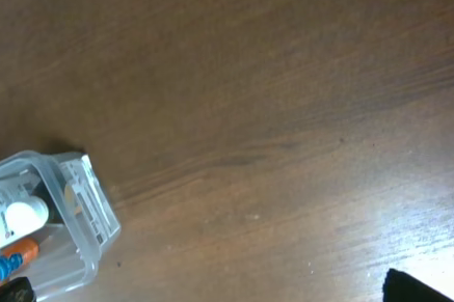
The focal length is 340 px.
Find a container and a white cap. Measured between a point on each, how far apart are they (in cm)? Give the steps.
Container: pixel (79, 234), depth ≈ 30.4 cm
White cap: pixel (26, 214), depth ≈ 28.6 cm
Gap across the image ≈ 4.4 cm
Depth gap = 30.4 − 28.6 = 1.8 cm
Distance = √(gap across the image² + depth gap²) = √(4.4² + 1.8²) = 4.8 cm
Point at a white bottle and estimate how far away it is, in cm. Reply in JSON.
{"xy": [1, 214], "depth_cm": 31.4}
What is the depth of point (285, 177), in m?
0.359
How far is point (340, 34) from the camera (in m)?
0.323
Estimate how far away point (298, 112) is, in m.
0.343
